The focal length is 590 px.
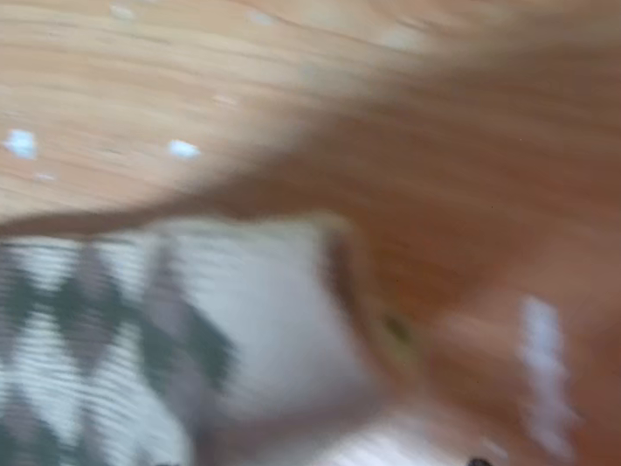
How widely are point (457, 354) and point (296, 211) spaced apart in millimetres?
44

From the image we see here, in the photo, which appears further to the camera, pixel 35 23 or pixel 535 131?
pixel 35 23

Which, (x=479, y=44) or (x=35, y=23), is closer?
(x=479, y=44)

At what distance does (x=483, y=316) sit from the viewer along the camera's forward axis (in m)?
0.12

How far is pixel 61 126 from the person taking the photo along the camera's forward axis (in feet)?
0.50

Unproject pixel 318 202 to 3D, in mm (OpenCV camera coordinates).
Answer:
(2, -7, 130)

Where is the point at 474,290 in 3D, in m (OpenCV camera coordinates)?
(0.033, 0.010, 0.119)

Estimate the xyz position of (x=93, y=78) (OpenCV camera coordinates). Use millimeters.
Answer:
(-56, -38, 149)

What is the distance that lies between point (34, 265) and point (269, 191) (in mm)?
66

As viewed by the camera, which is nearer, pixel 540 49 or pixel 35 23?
pixel 540 49

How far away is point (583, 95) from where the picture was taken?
0.11m

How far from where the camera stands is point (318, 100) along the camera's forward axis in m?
0.13

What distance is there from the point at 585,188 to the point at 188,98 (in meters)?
0.09

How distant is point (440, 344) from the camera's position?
123 mm

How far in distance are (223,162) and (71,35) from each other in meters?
0.06

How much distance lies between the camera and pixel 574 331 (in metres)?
0.11

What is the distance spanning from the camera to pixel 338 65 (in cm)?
12.5

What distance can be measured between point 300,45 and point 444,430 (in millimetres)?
82

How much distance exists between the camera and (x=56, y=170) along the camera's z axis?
0.16m

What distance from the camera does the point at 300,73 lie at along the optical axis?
0.420 ft

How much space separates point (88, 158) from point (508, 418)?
114mm
